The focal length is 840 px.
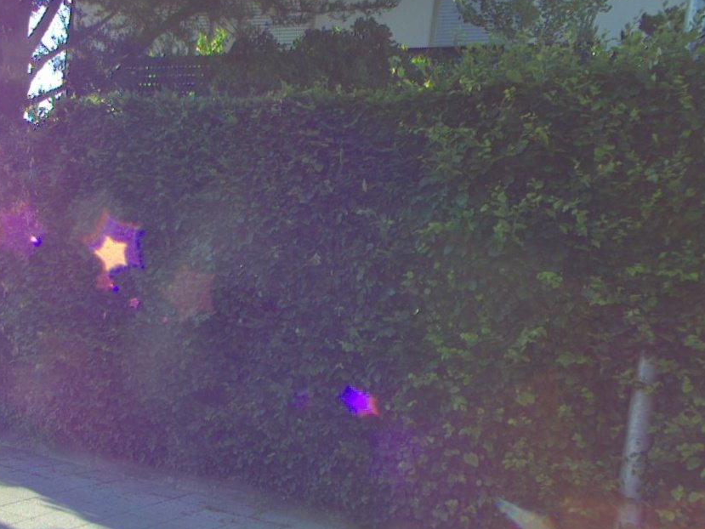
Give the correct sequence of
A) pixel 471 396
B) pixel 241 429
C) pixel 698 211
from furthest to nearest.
pixel 241 429, pixel 471 396, pixel 698 211

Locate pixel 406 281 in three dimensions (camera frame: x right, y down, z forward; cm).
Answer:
(32, 11, 557)

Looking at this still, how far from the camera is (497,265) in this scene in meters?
5.29

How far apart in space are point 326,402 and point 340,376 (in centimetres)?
20

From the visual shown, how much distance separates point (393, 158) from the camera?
5669 millimetres

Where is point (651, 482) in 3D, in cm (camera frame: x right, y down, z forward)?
(165, 119, 502)

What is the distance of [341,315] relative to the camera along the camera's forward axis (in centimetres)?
565

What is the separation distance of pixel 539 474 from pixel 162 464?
2.73 meters

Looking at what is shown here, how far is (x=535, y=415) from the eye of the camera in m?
5.33

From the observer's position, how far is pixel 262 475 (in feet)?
19.5

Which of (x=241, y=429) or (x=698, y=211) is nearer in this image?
(x=698, y=211)

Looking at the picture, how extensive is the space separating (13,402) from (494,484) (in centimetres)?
409

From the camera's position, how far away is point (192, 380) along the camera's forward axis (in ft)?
20.2

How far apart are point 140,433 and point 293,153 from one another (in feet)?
7.80

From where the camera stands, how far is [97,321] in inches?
247

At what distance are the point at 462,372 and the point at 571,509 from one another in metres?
0.99

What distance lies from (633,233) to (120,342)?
353 centimetres

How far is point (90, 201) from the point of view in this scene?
631cm

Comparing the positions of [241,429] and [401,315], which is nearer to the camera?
[401,315]

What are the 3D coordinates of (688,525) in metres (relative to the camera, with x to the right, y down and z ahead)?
(1.80, 1.38, 4.90)

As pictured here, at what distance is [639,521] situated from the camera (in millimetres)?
4985

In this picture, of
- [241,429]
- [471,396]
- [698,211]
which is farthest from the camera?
[241,429]

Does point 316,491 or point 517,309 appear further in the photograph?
point 316,491
